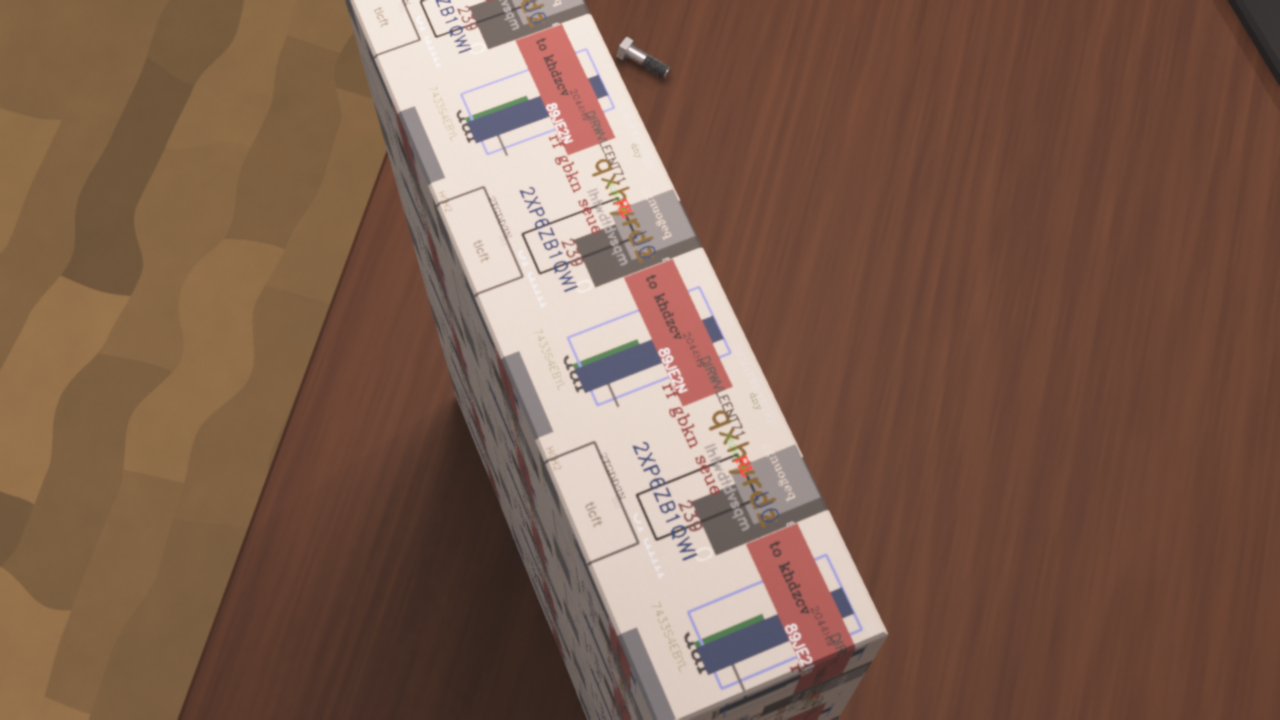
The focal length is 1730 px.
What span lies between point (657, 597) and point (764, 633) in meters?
0.023

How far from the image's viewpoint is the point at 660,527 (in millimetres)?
361

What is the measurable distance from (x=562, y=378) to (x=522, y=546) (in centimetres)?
25.2

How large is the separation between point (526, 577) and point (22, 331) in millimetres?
879

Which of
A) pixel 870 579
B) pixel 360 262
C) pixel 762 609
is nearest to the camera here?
pixel 762 609

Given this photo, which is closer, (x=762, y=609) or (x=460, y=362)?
(x=762, y=609)

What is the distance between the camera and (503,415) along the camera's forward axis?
0.441 metres

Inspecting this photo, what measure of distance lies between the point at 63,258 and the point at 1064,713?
40.62 inches

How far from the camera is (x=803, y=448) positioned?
26.69 inches

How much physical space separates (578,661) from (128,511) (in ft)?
2.917

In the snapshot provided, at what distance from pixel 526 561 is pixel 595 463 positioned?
0.271m

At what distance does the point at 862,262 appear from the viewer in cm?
70.8

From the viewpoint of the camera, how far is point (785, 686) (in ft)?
1.181

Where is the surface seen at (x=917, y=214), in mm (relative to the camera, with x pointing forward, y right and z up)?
(716, 115, 60)

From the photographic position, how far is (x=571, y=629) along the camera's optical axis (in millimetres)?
512

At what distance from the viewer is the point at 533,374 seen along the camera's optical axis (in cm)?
37.4

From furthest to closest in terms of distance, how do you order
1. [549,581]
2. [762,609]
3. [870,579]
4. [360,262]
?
[360,262]
[870,579]
[549,581]
[762,609]

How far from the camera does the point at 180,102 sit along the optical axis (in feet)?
4.860

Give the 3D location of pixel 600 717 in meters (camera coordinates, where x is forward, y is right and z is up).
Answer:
(0.541, -0.012, -0.112)

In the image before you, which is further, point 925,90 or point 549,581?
point 925,90

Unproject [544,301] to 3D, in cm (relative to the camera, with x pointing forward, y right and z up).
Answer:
(38.0, -2.1, 1.3)

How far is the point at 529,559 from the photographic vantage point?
0.602m

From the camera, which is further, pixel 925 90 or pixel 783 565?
pixel 925 90
